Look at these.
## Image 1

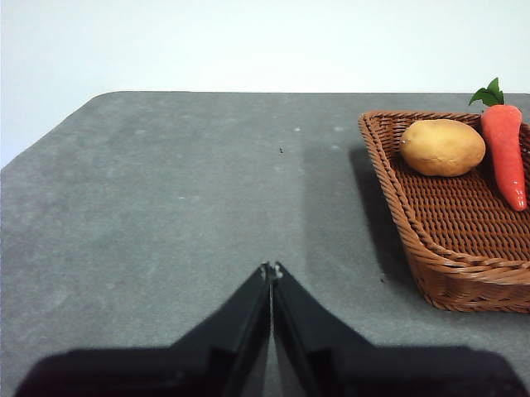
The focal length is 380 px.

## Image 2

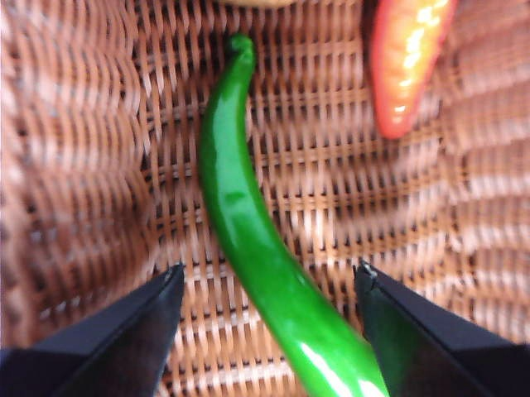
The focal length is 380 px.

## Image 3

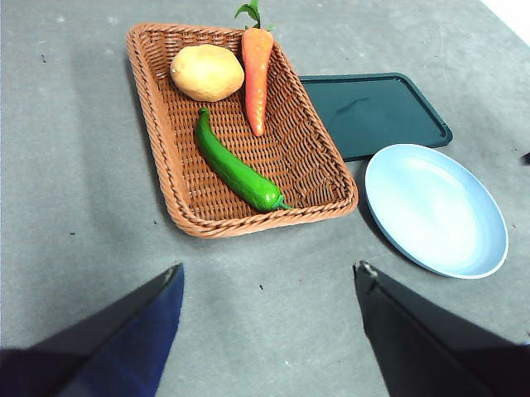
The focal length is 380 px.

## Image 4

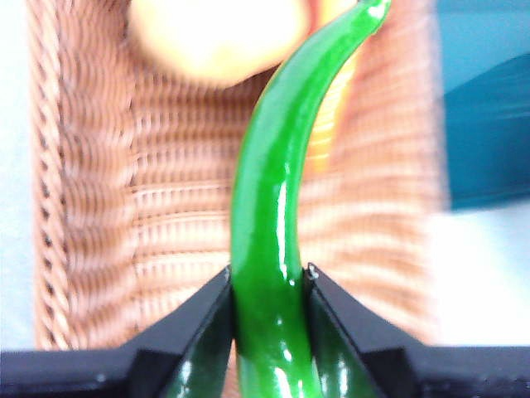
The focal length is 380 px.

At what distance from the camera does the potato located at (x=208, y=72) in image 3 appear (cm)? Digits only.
42.2
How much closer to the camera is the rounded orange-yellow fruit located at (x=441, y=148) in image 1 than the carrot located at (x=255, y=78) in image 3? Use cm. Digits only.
7.3
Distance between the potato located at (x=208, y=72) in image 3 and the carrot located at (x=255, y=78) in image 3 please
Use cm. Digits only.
6.3
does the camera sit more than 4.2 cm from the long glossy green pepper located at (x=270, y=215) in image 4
Yes.
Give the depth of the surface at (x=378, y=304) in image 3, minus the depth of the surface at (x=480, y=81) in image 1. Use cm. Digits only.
-64.5
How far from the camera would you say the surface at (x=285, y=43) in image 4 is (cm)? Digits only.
22.1
